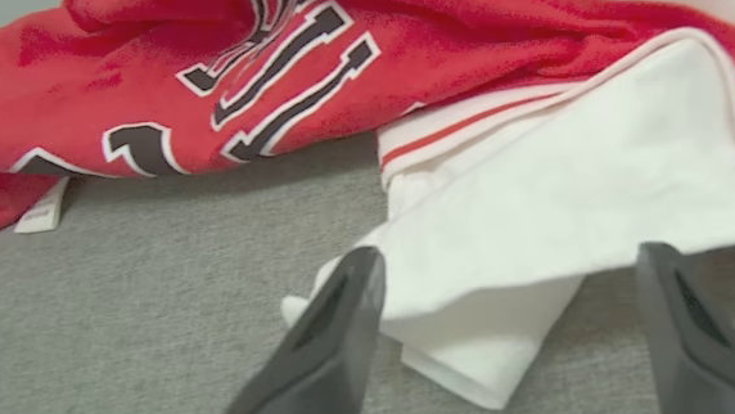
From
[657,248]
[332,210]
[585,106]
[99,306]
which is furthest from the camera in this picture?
[99,306]

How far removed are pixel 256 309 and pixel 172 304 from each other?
0.117 feet

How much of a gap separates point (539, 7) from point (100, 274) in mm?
183

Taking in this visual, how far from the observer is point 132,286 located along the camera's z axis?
0.783ft

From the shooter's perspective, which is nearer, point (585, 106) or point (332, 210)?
point (585, 106)

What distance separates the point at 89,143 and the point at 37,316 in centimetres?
6.8

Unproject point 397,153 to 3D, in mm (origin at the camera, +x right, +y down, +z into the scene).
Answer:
(9, -15, 187)

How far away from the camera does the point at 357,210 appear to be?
0.204 meters

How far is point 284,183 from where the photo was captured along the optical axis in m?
0.228

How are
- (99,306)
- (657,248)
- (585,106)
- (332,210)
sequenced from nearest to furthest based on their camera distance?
(657,248) → (585,106) → (332,210) → (99,306)

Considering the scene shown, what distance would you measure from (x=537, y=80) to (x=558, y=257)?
6.6 centimetres

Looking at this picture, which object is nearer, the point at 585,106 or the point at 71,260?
the point at 585,106

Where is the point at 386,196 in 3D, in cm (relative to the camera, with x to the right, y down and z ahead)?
(0.6, -0.3, 20.1)

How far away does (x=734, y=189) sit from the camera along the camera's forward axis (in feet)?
0.384

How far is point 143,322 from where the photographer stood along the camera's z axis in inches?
8.90

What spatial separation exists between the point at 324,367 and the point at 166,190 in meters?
0.192

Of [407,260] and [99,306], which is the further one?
[99,306]

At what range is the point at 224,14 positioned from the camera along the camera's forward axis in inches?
9.62

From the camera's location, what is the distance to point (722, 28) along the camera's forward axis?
0.140 metres

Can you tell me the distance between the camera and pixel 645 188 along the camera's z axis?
12.3cm

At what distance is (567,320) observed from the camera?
0.494 ft

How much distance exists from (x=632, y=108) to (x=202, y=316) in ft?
0.485

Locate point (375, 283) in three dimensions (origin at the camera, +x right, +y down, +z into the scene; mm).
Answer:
(2, 12, 103)
